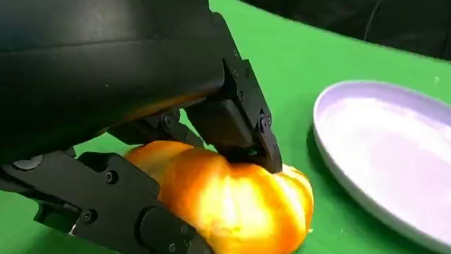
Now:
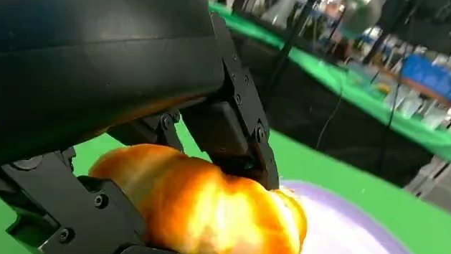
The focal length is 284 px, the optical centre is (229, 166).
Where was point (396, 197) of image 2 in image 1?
out of view
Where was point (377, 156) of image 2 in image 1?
[442, 38]
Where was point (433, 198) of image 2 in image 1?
out of view
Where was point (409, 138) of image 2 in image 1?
out of view
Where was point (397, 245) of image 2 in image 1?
out of view
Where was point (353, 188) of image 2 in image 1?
[423, 79]
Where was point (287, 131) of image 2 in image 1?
[327, 29]
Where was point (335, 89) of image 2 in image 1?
out of view
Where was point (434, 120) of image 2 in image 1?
out of view
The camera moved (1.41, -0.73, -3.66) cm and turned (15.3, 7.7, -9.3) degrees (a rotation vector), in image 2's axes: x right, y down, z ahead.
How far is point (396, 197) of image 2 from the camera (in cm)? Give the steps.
Match in image 1: out of view, so can't triangulate
Estimated depth: about 51.7 cm
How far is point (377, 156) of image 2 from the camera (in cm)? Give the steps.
Match in image 1: (442, 38)
Lens distortion: small
Without the rotation = (442, 38) rotated by (-15.3, -7.7, 9.3) degrees = (386, 155)
Shift in x = 386 - 377 = 9 px, too small to triangulate
Estimated depth: about 95.9 cm
